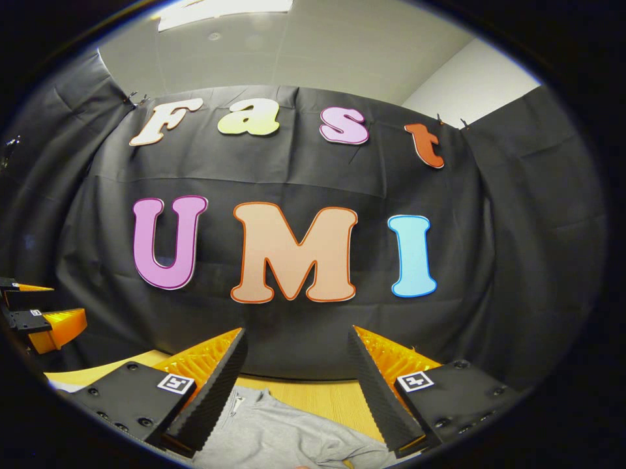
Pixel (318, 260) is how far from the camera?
0.600 m
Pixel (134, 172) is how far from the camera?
0.477 m
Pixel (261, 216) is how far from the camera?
0.599 m
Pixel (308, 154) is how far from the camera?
0.699 m
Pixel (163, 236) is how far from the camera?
0.514 m
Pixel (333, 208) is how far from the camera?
0.653 m
